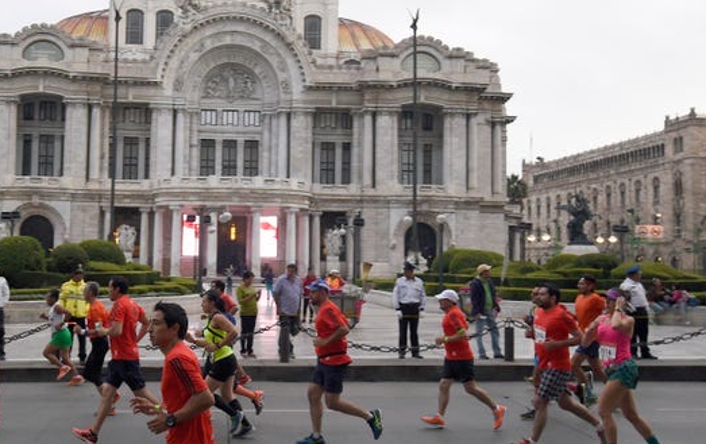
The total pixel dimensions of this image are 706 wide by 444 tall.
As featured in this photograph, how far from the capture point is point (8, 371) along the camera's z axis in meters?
14.4

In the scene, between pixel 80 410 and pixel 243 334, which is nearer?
pixel 80 410

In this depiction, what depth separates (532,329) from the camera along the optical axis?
448 inches

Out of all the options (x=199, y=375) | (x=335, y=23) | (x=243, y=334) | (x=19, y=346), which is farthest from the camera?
(x=335, y=23)

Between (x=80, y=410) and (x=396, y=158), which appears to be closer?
(x=80, y=410)

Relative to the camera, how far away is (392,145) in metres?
60.5

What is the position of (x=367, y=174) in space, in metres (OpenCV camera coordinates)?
(0.97, -3.36, 60.72)

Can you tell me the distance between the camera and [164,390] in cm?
525

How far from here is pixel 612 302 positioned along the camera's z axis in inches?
388

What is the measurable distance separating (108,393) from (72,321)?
6.50m

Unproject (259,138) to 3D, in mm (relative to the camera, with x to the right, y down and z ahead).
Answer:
(-6803, -6077, 61176)

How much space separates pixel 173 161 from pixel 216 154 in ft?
11.8

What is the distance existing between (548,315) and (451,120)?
5257 centimetres

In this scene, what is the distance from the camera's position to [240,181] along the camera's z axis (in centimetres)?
5619

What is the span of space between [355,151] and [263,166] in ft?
22.2

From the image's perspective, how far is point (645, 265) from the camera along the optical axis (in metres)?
35.1

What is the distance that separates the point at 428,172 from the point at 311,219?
30.6ft

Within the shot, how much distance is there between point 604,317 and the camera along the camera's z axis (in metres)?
9.45

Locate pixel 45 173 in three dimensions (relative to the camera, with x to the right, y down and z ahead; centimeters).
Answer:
(-2194, -349, 5859)

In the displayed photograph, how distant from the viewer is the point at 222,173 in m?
61.1

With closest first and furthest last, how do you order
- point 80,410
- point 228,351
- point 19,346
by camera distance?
point 228,351 → point 80,410 → point 19,346

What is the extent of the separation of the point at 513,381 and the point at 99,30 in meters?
62.5

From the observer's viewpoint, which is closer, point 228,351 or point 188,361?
point 188,361
